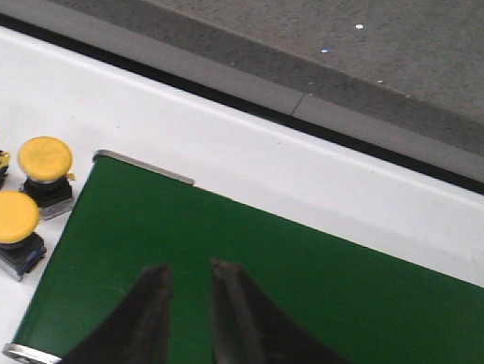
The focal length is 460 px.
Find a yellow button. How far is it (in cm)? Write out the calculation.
Pixel: (8, 214)
Endpoints: (9, 191), (9, 242)
Apparent span = 242 - 191 = 51 px
Real span ≈ 3.6 cm
Depth = focal length * real span / apparent span = 460 * 3.6 / 51 = 32.5 cm
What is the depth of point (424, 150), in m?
0.493
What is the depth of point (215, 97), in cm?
50.6
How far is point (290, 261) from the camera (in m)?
0.345
